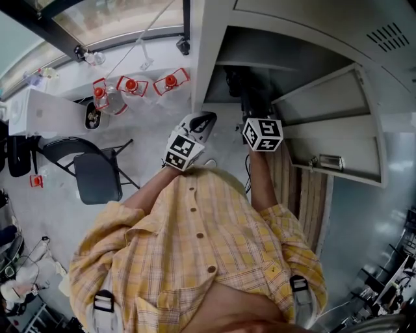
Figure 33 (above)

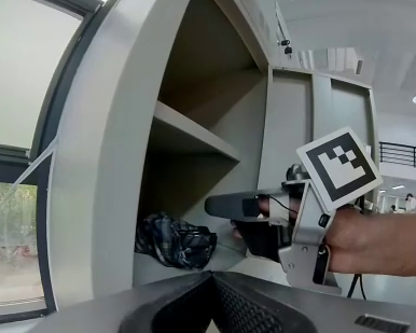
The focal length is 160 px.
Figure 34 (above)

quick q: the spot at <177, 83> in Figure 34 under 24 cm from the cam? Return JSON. {"estimate": false}
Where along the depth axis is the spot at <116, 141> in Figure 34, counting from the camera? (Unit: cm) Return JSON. {"estimate_cm": 9.3}
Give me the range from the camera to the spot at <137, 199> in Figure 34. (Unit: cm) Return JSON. {"estimate_cm": 10.5}
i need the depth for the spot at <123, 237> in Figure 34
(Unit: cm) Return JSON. {"estimate_cm": 9.5}
